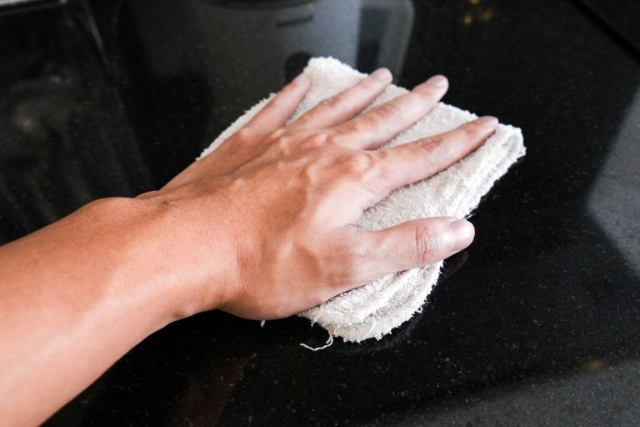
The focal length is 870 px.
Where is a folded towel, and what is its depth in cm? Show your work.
Position in the image: (401, 205)
Edges: (378, 338), (406, 90)
Apparent size = sqrt((406 - 378)^2 + (338 - 90)^2) = 250 px
Physical size: about 13.5 cm
Distance = focal length * physical size / apparent size = 870 * 13.5 / 250 = 47.0 cm
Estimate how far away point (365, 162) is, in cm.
46.9
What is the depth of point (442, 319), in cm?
43.7
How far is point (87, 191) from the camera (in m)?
0.515
